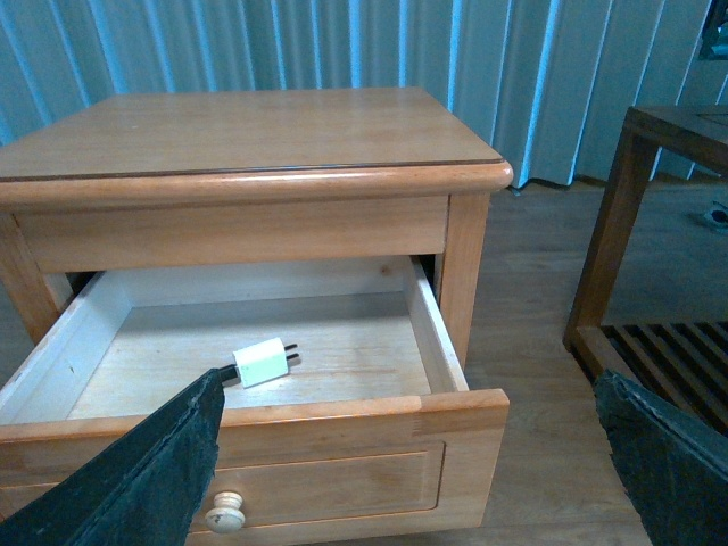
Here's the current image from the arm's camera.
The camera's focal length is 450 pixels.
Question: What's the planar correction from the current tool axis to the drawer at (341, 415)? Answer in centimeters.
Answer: It's 2.3cm to the left and 14.0cm down in the gripper's frame.

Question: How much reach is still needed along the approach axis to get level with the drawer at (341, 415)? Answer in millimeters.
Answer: 120mm along the approach axis.

